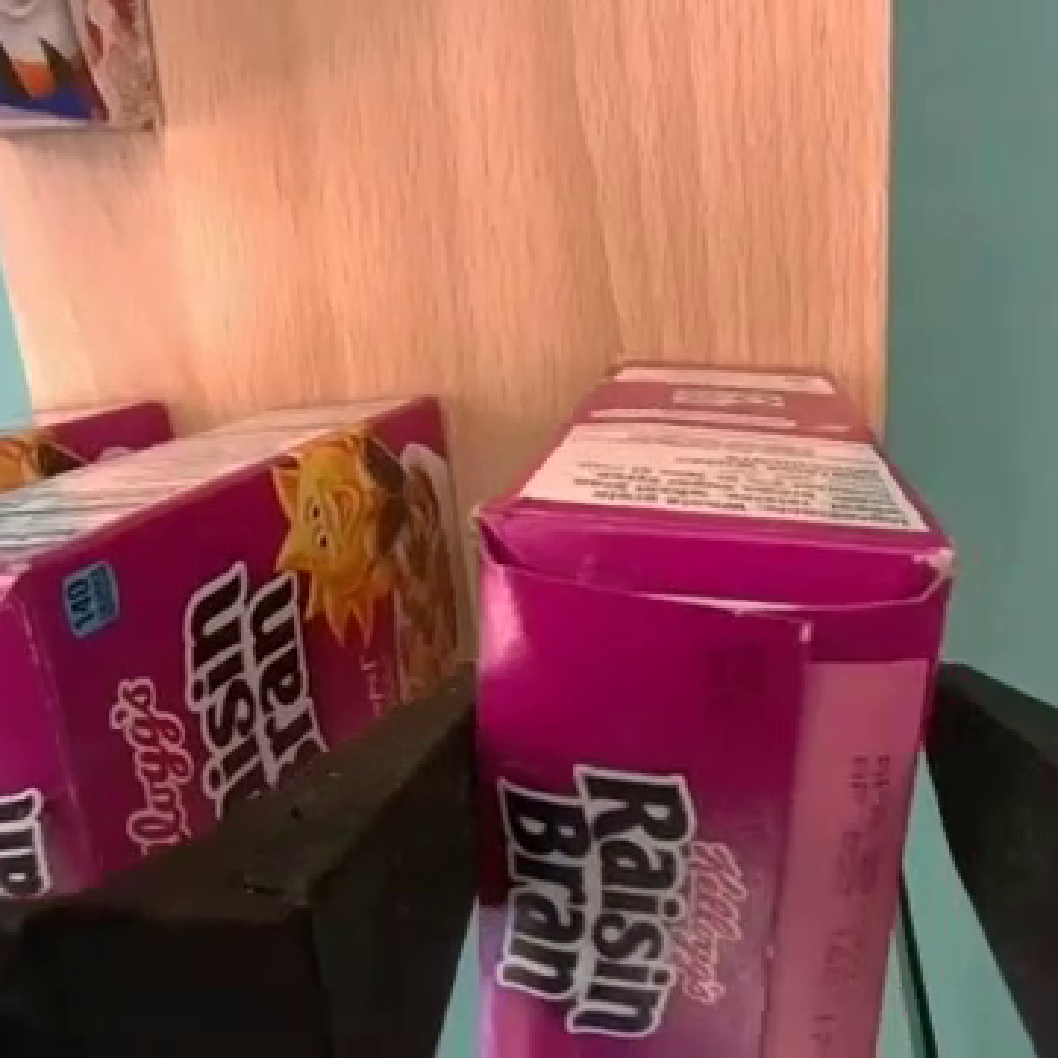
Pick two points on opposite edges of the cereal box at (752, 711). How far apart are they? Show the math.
True span ~ 3.9 cm
Endpoints: (480, 711), (927, 711)
Span in the image = 927 - 480 = 447 px
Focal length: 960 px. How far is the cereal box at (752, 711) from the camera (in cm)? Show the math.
Distance = focal length * true span / span in the image = 960 * 3.9 / 447 = 8.4 cm
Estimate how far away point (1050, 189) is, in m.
0.215
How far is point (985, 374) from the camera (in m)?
0.229
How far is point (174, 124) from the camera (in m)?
0.197
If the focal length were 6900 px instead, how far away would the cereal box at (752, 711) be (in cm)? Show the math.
Distance = focal length * true span / span in the image = 6900 * 3.9 / 447 = 60.2 cm
